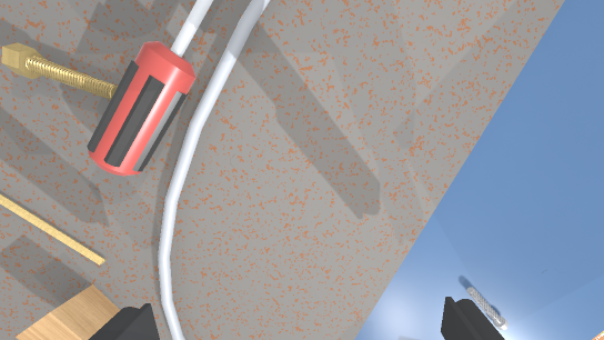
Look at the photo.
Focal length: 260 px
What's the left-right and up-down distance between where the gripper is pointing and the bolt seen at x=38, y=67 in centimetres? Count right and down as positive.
-9, -9

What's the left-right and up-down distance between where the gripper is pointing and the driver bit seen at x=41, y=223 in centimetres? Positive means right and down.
-11, -3

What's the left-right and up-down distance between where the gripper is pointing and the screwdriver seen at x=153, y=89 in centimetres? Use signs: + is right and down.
-5, -8

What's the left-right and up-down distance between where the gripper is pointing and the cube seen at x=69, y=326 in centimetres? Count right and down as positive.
-10, 1

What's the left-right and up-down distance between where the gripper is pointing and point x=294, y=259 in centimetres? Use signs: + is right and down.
-1, -1

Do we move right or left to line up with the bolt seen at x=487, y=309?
right

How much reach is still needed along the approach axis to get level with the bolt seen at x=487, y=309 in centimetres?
3

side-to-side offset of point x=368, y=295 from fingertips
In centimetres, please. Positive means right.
3

